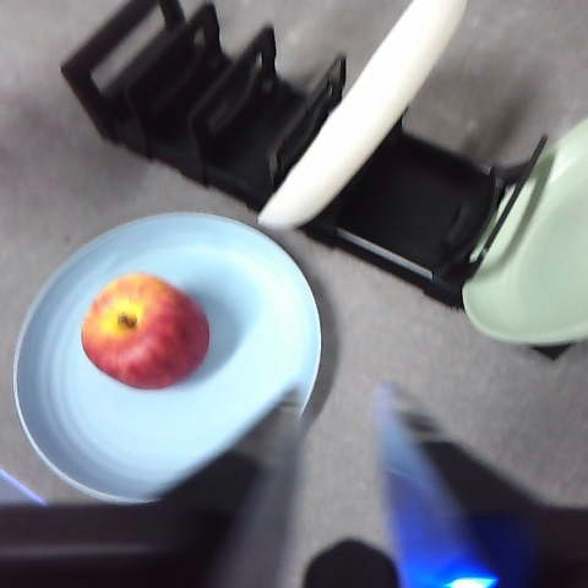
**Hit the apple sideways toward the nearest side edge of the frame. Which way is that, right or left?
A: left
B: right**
A

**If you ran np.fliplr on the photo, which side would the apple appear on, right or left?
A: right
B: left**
A

